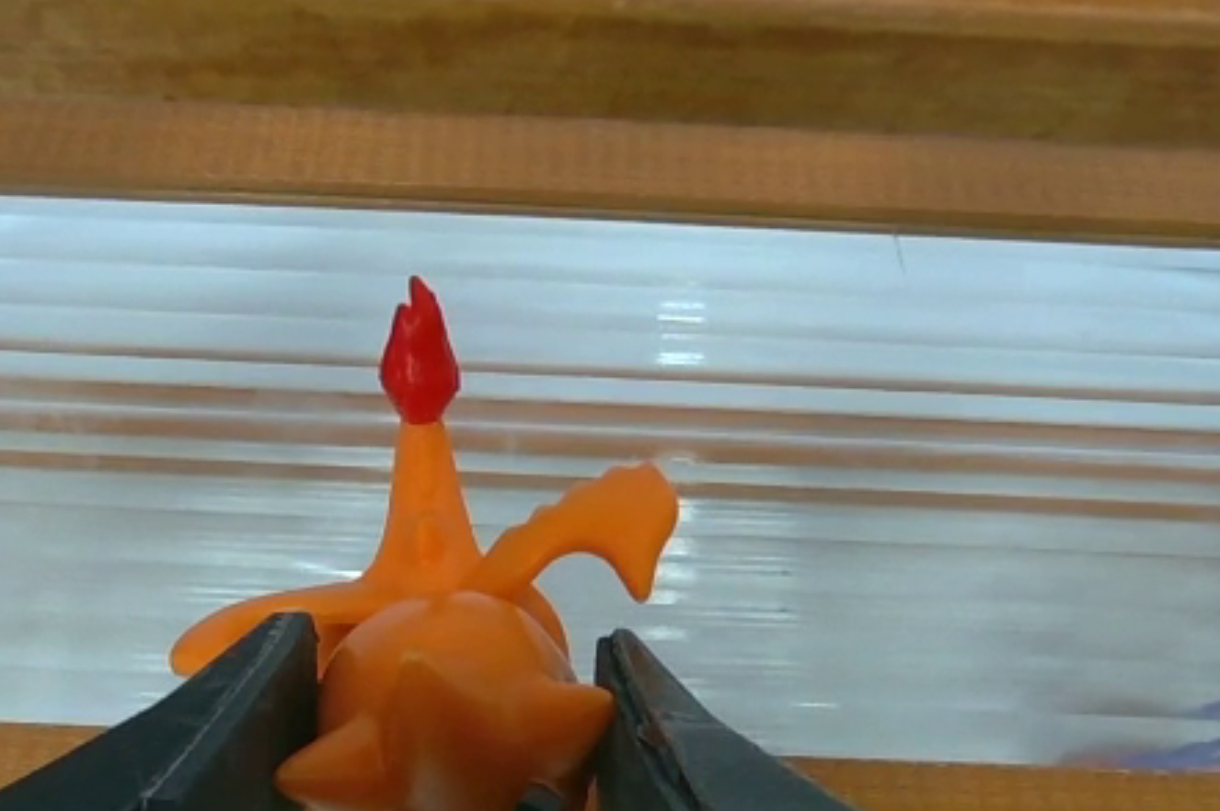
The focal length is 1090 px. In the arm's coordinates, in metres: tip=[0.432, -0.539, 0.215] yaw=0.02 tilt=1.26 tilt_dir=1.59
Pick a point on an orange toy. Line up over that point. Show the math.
Orange toy: at (448, 762)
Spot straight below the gripper: (451, 650)
Gap right in the image ≈ 0.001 m
Gap up in the image ≈ -0.018 m
Image right, in the arm's axes = (cos(yaw), sin(yaw)) = (cos(0.02), sin(0.02)) = (1.000, 0.020)
Image up, in the arm's axes = (-sin(yaw), cos(yaw)) = (-0.020, 1.000)
Move = gap right × image right + gap up × image up = 0.001 × (1.000, 0.020) + (-0.018) × (-0.020, 1.000) = (0.001, -0.018) m
Goal = tip + move = (0.432, -0.539) + (0.001, -0.018) = (0.433, -0.557) m
Length of the move = √(0.001² + (-0.018)²) = 0.018 m
Lined up to begin with (within 0.02 m)? 0.018 < 0.02, so yes
